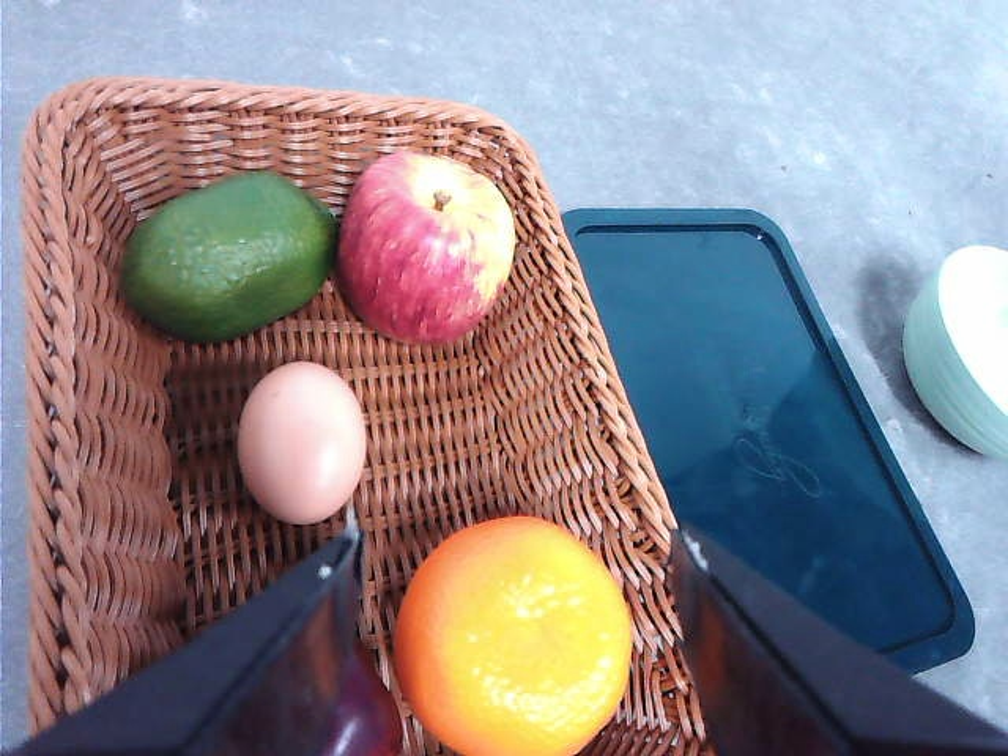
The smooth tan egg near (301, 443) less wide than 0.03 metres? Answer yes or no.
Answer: No
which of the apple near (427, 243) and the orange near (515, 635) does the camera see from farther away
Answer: The apple
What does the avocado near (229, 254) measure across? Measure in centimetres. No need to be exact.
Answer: About 5 centimetres
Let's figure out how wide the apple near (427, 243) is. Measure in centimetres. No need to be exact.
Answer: About 7 centimetres
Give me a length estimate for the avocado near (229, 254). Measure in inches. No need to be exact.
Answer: About 3 inches
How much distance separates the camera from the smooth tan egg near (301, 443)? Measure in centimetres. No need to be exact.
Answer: About 24 centimetres
